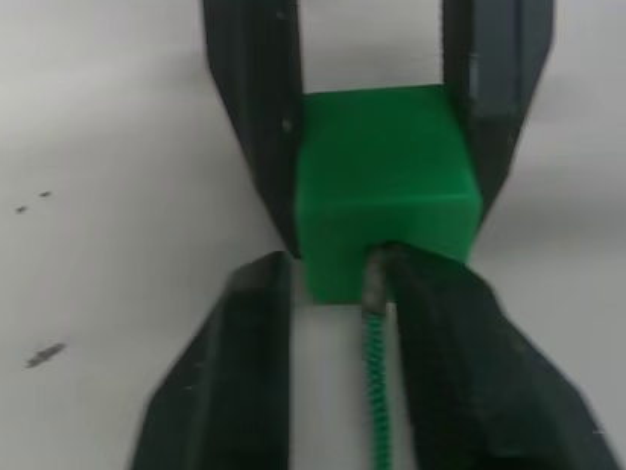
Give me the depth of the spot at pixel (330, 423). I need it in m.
Its depth is about 0.099 m.
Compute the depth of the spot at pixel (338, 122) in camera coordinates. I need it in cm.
The spot at pixel (338, 122) sits about 10.4 cm away.
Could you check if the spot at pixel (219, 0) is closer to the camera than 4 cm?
no
